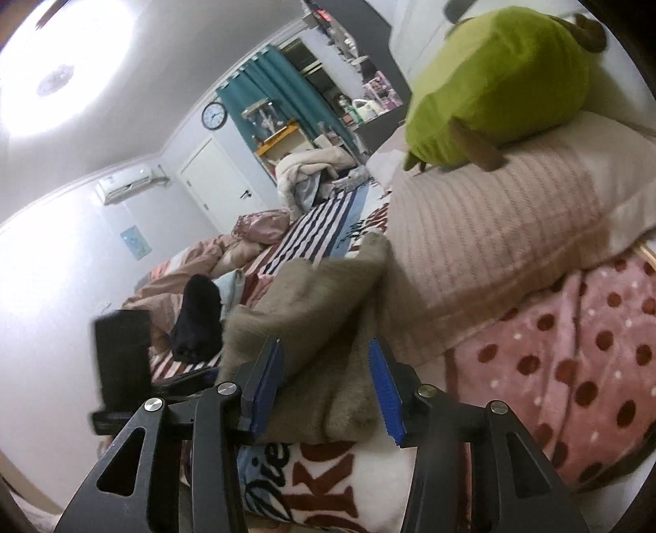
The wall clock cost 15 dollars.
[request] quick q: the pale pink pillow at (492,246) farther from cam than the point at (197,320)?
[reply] no
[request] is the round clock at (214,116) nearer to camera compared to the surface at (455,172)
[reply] no
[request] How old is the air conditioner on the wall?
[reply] Can't tell from the photo.
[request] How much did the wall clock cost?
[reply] The wall clock cost 15 dollars.
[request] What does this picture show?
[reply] A black gripper with blue-tipped jaws is holding a fuzzy tan cloth over a messy bed with pillows, patterned bedding and a green plush toy, in a white-walled room.
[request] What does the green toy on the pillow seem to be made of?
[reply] It seems to be made of soft plush fabric.
